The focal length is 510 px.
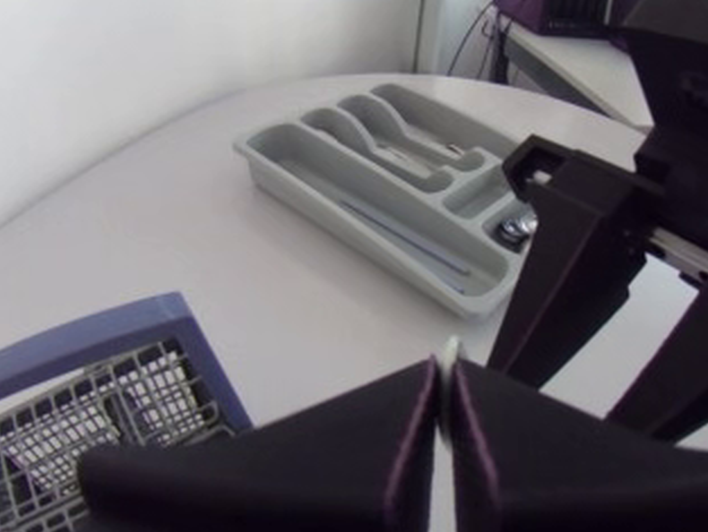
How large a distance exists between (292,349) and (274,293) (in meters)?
0.071

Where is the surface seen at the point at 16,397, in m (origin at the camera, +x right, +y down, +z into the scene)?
(-0.311, 0.119, 0.383)

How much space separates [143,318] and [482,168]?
47.1cm

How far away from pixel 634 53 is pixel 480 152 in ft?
1.648

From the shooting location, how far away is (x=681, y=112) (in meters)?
0.113

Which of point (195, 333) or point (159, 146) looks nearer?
point (195, 333)

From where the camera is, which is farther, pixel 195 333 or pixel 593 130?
pixel 593 130

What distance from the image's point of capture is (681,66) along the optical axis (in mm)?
96

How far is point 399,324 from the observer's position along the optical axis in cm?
45.7

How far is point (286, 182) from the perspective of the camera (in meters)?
0.537

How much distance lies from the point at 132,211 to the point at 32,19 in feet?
0.930

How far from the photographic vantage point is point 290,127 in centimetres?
62.0

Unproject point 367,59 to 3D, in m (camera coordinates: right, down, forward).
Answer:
(0.021, -0.491, 1.161)

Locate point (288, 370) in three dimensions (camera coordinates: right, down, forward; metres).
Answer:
(-0.056, 0.087, 0.422)

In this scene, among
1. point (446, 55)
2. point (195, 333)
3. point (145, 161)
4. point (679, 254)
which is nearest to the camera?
point (679, 254)

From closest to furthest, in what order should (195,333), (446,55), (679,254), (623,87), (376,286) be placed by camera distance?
1. (679,254)
2. (195,333)
3. (376,286)
4. (623,87)
5. (446,55)

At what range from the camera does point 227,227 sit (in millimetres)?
560

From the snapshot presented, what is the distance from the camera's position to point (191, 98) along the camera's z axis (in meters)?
0.788

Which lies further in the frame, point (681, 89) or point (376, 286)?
point (376, 286)

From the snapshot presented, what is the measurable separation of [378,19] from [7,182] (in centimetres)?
90.0

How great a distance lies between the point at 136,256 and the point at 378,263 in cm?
26.1

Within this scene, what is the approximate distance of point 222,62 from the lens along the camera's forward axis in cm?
81.0

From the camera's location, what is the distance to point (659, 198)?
127 millimetres
